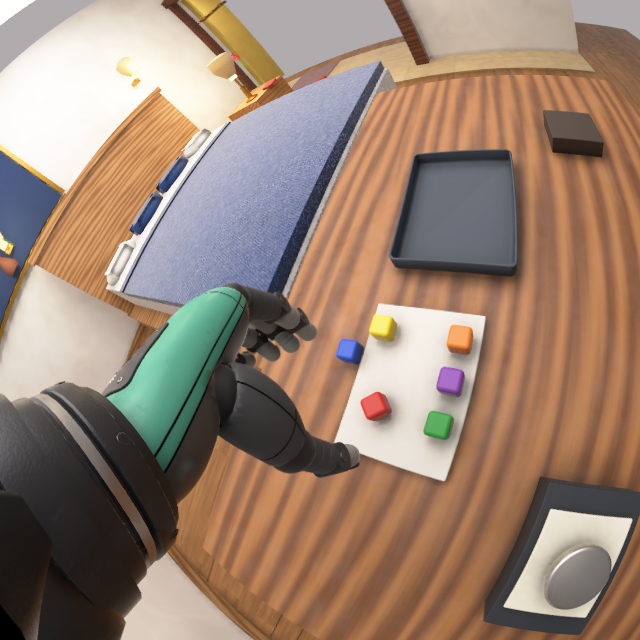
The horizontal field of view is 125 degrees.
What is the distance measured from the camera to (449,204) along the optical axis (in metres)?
0.408

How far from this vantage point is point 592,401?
214 mm

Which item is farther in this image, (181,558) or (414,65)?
(414,65)

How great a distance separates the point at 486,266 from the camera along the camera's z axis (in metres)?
0.322

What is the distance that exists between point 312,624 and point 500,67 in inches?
129.45

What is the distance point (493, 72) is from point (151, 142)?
3103mm

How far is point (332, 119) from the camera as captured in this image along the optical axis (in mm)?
1103

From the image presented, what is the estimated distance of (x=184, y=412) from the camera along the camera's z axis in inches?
2.88

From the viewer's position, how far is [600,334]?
0.231m

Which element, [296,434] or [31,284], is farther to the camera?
[31,284]

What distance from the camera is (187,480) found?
0.224ft

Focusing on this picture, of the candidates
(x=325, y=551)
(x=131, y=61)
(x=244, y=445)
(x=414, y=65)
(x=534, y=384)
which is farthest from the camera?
(x=414, y=65)

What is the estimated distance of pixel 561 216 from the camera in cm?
30.2

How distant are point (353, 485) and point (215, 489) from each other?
1.433m

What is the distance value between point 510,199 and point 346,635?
0.665 metres

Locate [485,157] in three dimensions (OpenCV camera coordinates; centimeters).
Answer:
(28.4, -27.9, 39.3)

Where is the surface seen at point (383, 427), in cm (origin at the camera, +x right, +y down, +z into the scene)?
(7.6, 12.9, 33.1)

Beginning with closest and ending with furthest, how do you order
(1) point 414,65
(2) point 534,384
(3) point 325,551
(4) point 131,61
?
1. (2) point 534,384
2. (3) point 325,551
3. (4) point 131,61
4. (1) point 414,65

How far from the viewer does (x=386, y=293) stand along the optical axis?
413mm

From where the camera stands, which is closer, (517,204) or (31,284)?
(517,204)

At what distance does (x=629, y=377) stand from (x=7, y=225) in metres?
3.165

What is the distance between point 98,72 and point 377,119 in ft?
10.185

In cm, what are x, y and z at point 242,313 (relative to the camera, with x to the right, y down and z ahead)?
(-3.3, -0.3, 12.2)
